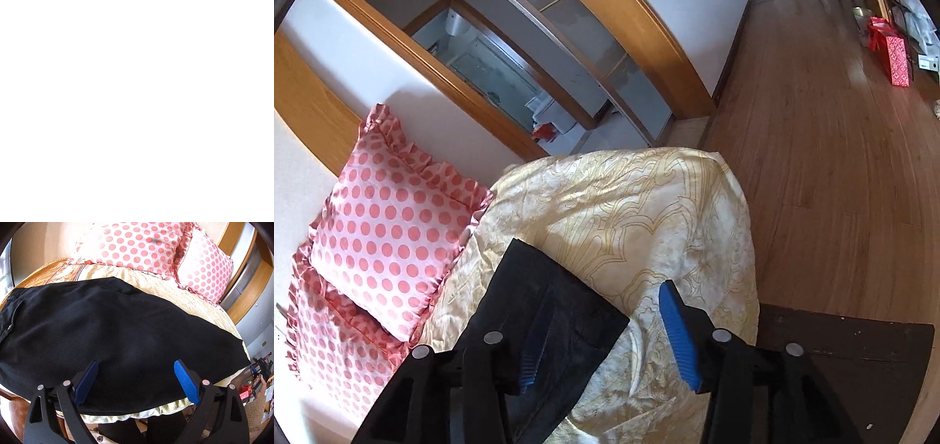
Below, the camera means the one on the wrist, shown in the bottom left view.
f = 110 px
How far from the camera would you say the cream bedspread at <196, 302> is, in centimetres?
I'd estimate 40.6 cm.
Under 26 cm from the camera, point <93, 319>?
yes
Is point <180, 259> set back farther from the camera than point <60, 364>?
yes
